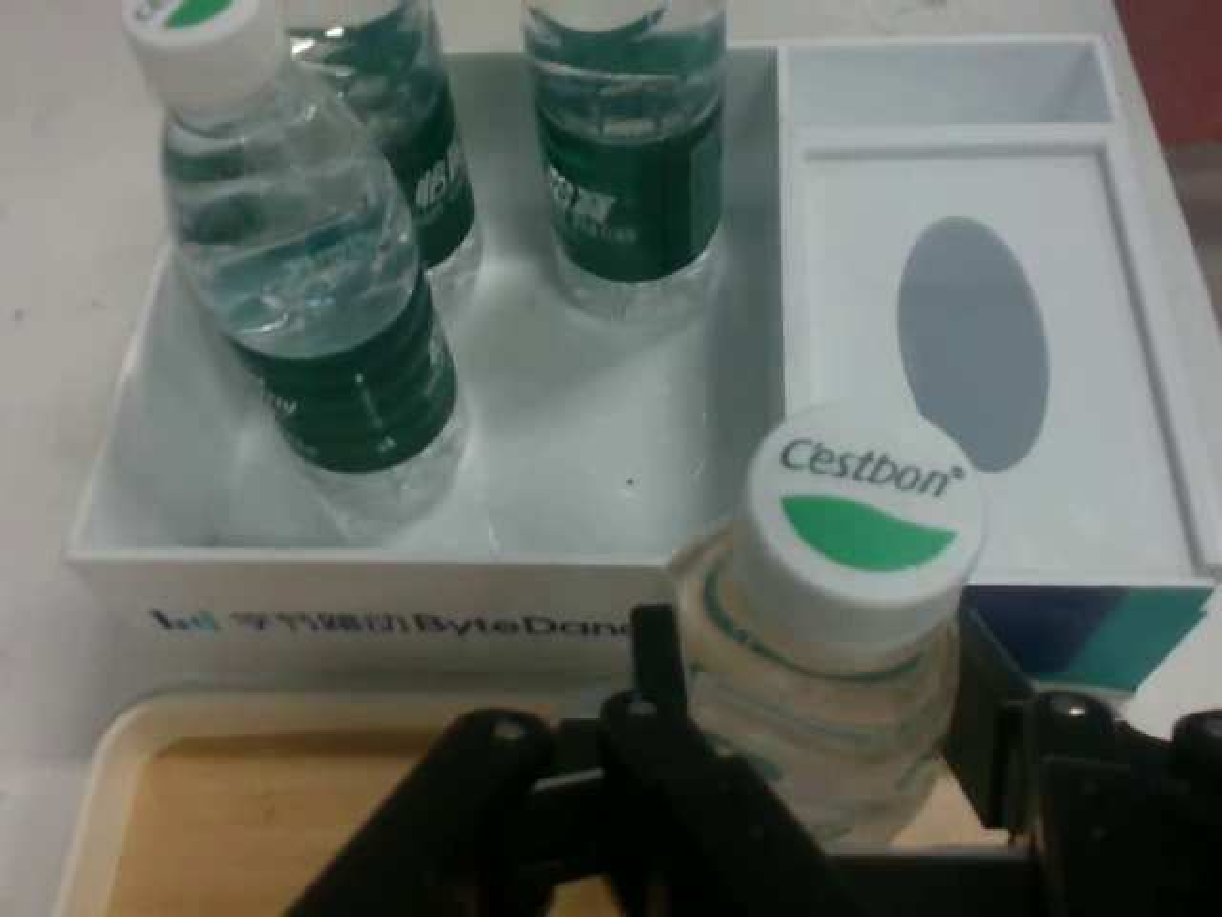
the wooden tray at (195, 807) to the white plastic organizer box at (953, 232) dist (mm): 285
